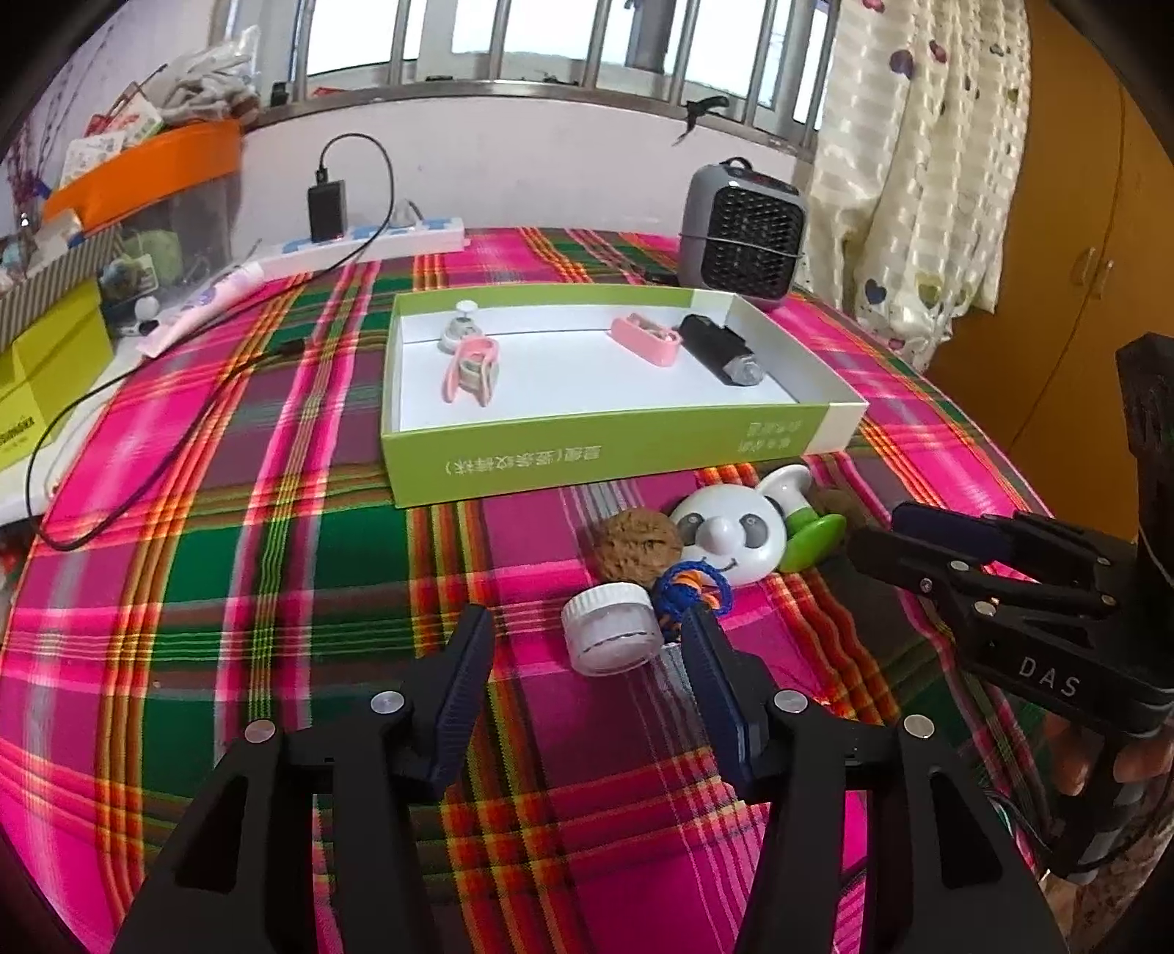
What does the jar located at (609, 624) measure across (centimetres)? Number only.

2.6

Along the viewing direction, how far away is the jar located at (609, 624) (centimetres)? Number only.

12.0

